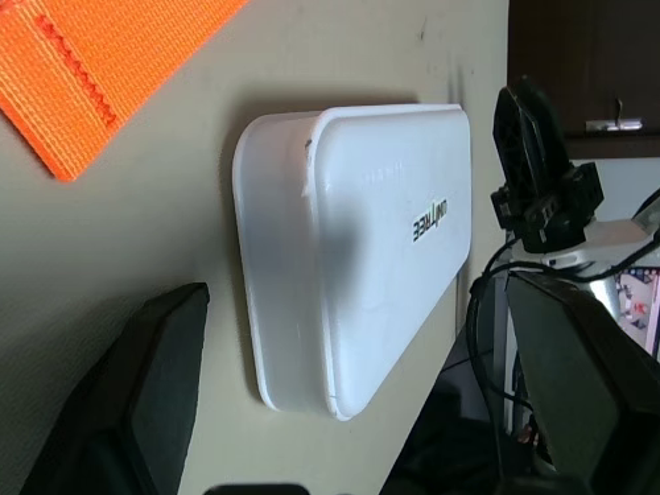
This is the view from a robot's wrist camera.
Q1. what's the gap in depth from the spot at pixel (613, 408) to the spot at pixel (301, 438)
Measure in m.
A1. Approx. 0.109 meters

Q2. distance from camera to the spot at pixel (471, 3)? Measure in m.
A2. Approx. 0.431 meters

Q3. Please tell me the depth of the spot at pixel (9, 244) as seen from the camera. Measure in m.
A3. Approx. 0.085 meters

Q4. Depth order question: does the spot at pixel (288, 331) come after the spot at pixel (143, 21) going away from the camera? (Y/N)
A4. Y

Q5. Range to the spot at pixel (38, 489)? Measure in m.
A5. Approx. 0.064 meters

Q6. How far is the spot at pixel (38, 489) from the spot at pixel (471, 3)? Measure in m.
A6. Approx. 0.457 meters

